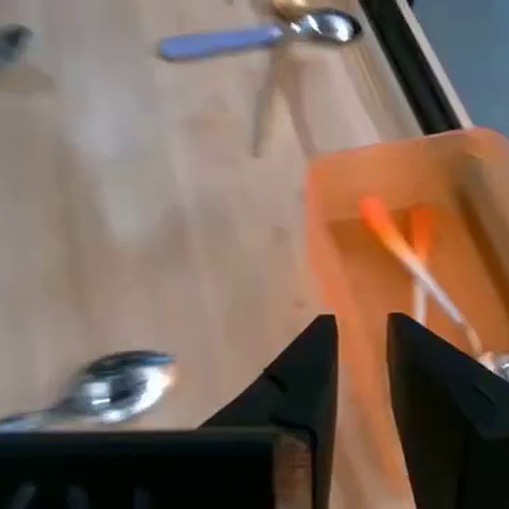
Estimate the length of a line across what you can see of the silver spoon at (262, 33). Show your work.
Actual size ≈ 16.1 cm
Edges: (160, 43), (359, 24)
Size in pixels = sqrt((359 - 160)^2 + (43 - 24)^2) = 200 px
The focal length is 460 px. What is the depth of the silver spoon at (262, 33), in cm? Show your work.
Depth = focal length * actual size / size in pixels = 460 * 16.1 / 200 = 37.0 cm
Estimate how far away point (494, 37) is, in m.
1.78
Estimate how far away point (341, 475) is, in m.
0.24
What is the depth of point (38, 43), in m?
0.33
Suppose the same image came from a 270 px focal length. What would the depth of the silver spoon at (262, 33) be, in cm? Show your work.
Depth = focal length * actual size / size in pixels = 270 * 16.1 / 200 = 21.7 cm
